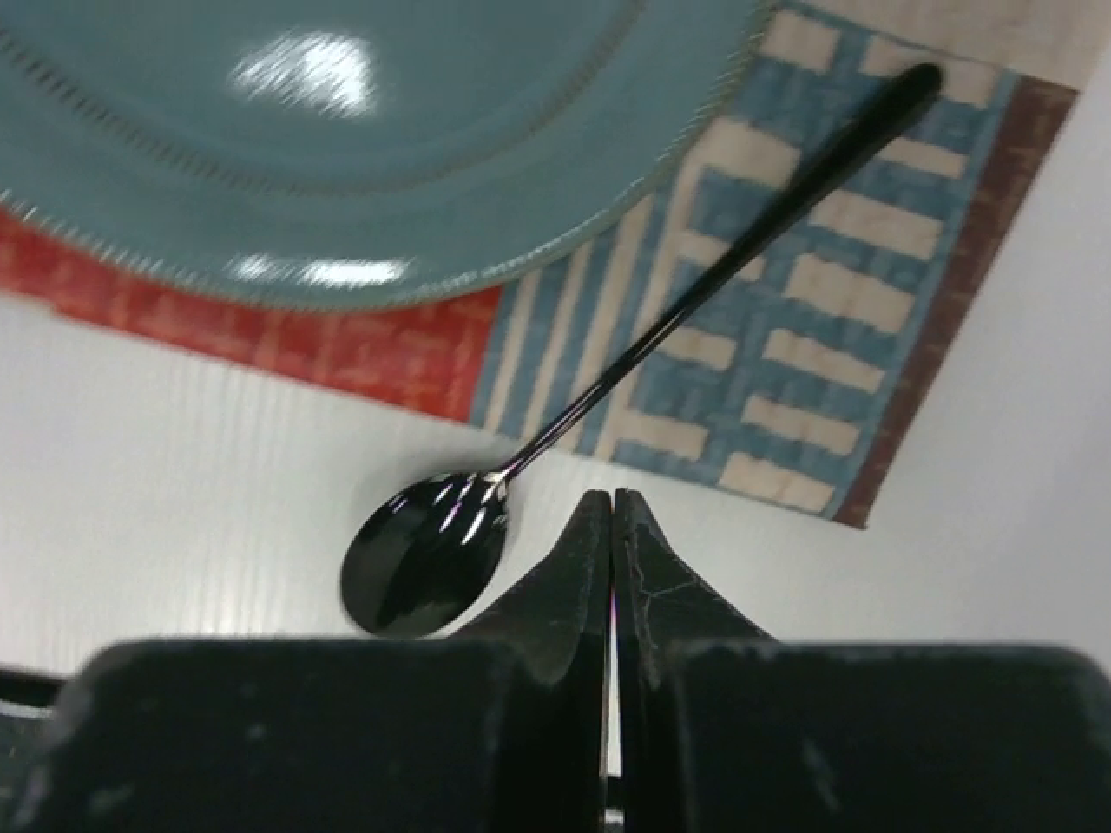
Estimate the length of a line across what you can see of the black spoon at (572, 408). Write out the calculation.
Real size ≈ 20.8 cm
Edge pixels: (357, 624), (915, 65)
Size in pixels = √((915 − 357)² + (624 − 65)²) = 790 px
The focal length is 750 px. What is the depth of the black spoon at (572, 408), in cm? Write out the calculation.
Depth = focal length × real size ÷ size in pixels = 750 × 20.8 ÷ 790 = 19.7 cm
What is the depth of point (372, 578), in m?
0.21
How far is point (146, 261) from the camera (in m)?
0.17
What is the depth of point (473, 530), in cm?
21.2
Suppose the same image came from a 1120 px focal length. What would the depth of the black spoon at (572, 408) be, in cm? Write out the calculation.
Depth = focal length × real size ÷ size in pixels = 1120 × 20.8 ÷ 790 = 29.5 cm
